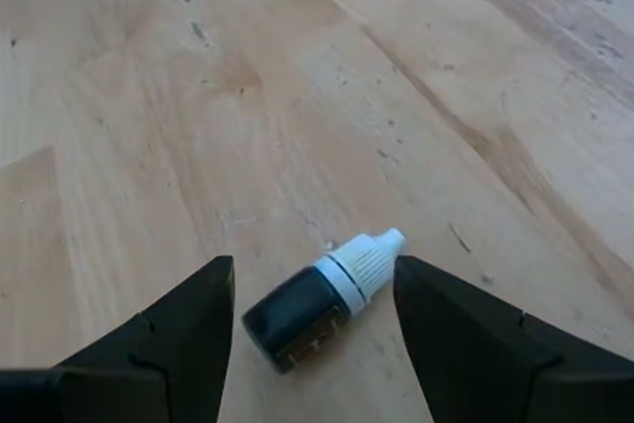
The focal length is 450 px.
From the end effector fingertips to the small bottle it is 0.4 in.
